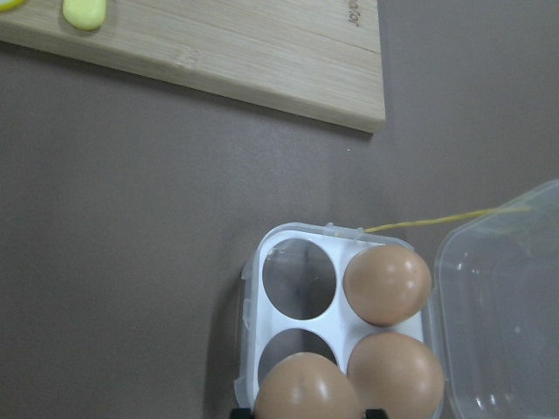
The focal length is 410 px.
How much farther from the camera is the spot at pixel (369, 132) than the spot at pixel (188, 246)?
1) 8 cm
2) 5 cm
1
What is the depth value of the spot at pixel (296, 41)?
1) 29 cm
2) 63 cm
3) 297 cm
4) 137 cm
1
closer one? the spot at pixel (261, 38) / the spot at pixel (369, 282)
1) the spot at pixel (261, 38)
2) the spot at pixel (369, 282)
2
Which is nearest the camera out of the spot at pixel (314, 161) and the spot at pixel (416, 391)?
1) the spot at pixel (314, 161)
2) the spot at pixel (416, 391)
2
